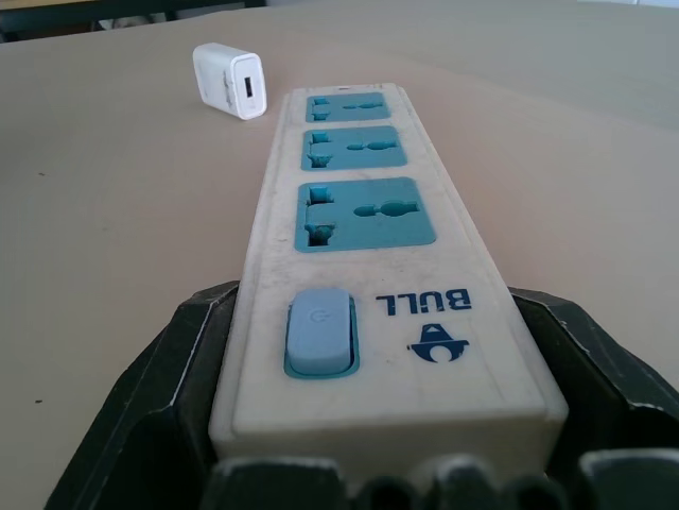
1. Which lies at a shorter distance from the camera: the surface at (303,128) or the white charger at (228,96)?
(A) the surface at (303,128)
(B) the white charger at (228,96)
A
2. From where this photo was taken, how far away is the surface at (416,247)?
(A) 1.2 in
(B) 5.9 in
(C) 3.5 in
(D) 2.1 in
C
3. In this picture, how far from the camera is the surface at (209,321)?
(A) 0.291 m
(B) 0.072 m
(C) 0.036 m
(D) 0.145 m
B
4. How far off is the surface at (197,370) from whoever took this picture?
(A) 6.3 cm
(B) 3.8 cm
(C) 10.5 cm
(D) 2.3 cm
A
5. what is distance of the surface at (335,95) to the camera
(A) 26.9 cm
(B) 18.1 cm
B
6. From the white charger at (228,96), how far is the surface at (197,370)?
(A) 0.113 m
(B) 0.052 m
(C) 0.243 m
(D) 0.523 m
C
